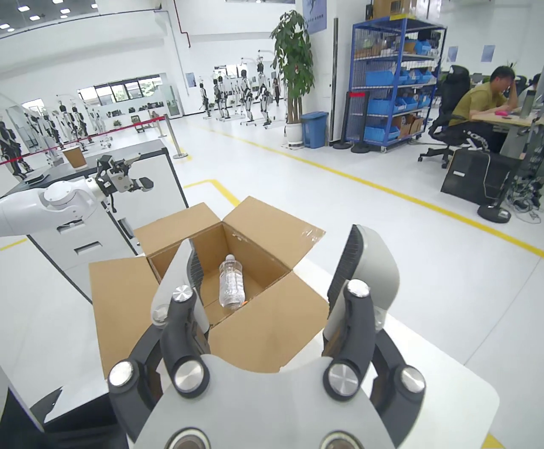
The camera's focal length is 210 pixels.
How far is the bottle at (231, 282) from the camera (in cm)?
56.0
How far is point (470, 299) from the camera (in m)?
1.17
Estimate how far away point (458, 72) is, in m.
2.45
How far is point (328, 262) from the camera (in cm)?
152.4
